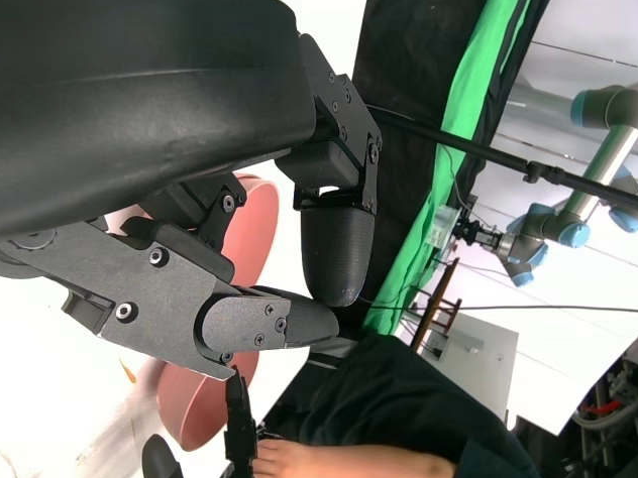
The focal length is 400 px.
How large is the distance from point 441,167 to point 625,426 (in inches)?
146.35

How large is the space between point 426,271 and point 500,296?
96.5 cm

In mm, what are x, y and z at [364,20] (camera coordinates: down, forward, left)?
(-402, 730, -84)

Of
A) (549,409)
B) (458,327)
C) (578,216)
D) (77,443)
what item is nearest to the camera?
(77,443)

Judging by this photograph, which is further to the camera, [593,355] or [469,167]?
[593,355]

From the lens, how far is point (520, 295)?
1981 mm

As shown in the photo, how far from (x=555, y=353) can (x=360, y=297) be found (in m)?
1.584

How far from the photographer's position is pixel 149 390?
380 mm

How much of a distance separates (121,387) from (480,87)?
2.535 feet

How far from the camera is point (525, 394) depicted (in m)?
2.243

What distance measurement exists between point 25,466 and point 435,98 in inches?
29.90

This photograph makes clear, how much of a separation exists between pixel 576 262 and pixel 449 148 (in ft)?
4.537

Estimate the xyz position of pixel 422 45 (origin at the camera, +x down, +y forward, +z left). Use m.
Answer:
(-0.346, 0.711, -0.185)

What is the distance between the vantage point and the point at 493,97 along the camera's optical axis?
3.285 ft

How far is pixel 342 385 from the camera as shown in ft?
3.041

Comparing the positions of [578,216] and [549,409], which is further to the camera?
[549,409]

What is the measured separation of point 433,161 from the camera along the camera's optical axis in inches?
31.75

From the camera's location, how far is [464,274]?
6.749 ft

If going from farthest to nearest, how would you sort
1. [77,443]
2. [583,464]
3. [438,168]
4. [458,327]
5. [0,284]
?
[583,464]
[458,327]
[438,168]
[77,443]
[0,284]

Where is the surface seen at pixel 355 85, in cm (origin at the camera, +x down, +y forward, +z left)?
(-30.7, 79.5, -7.3)

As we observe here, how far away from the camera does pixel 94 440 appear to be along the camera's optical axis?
33.3 cm

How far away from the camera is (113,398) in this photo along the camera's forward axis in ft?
1.100
